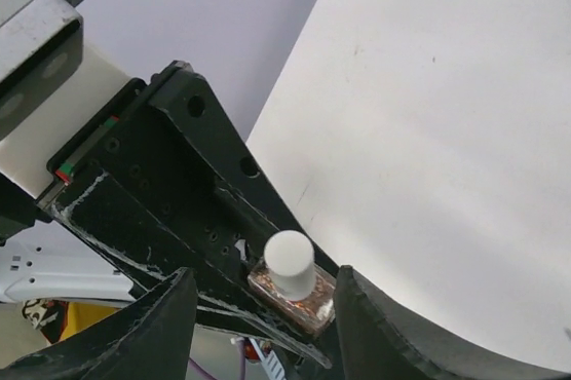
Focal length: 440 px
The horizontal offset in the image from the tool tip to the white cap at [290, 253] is 7 millimeters right.
